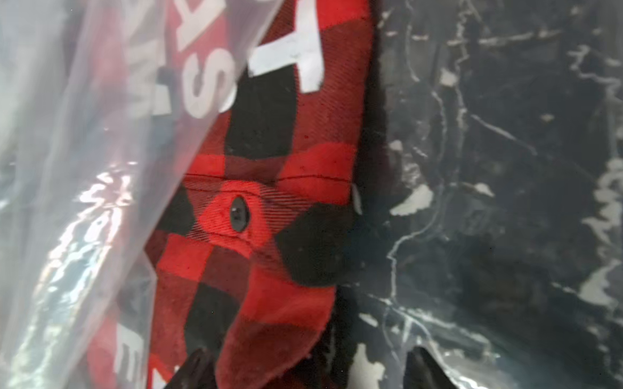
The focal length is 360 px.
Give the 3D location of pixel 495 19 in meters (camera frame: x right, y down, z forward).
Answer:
(0.048, -0.043, 0.090)

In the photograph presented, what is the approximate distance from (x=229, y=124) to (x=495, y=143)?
97mm

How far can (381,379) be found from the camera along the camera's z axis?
0.126 m

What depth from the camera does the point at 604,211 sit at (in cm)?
8.2

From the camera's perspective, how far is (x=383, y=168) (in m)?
0.115

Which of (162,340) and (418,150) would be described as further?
(162,340)

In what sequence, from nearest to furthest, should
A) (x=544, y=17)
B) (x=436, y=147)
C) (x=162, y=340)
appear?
(x=544, y=17), (x=436, y=147), (x=162, y=340)

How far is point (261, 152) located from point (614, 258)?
0.340 ft

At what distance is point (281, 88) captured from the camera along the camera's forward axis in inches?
4.88

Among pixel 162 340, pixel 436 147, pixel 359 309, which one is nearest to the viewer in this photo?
pixel 436 147

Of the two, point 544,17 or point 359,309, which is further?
point 359,309

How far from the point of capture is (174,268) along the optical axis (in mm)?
175

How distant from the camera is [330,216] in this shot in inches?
4.51

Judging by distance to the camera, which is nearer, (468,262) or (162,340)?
(468,262)

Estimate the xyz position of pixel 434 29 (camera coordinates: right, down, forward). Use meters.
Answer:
(0.035, -0.045, 0.099)

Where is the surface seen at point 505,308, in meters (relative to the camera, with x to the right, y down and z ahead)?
(0.052, 0.028, 0.098)

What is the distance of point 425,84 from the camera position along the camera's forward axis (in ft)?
0.338

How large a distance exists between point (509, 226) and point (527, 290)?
0.016 metres

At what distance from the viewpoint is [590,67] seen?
7.9 centimetres

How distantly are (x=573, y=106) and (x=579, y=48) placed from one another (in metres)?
0.012

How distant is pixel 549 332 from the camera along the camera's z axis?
93mm

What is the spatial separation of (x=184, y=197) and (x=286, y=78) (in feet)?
0.253

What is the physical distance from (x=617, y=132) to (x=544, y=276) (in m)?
0.036
